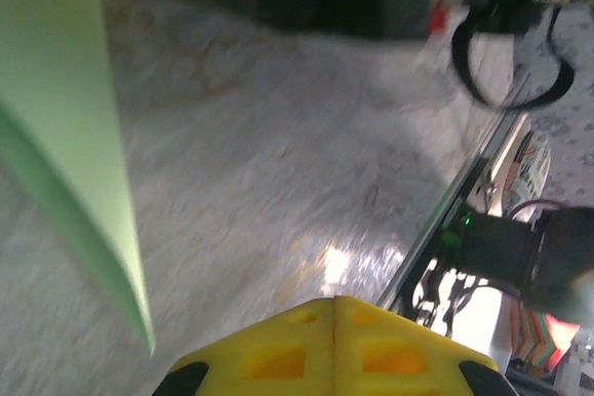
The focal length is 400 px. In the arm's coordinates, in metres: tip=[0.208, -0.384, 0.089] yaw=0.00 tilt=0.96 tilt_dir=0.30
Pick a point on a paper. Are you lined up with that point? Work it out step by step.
Paper: pixel (56, 137)
Where the gripper would land if it went straight down: (153, 245)
Error right in the image ≈ -0.025 m
Error up in the image ≈ 0.040 m
Image right, in the arm's axes = (cos(yaw), sin(yaw)) = (cos(0.00), sin(0.00)) = (1.000, 0.000)
Image up, in the arm's axes = (-sin(yaw), cos(yaw)) = (0.000, 1.000)
Move = error right × image right + error up × image up = -0.025 × (1.000, 0.000) + 0.040 × (0.000, 1.000) = (-0.025, 0.040) m
Target = tip + move = (0.208, -0.384) + (-0.025, 0.040) = (0.183, -0.344) m
Distance to move = √((-0.025)² + 0.040²) = 0.047 m
Lined up (within 0.02 m)? 0.047 ≥ 0.02, so no
